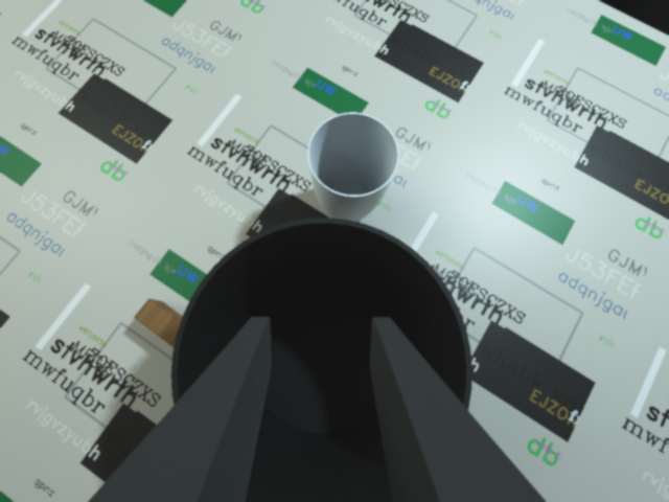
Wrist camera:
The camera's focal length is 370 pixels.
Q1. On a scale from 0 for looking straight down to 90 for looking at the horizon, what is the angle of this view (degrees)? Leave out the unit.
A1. 13

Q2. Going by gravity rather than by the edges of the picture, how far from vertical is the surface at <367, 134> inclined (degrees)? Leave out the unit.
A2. 1

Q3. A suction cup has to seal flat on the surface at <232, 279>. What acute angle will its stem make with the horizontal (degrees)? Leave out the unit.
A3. 2

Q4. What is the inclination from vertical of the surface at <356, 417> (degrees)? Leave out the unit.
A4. 90

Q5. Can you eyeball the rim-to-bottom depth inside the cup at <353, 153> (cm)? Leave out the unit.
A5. 11.4

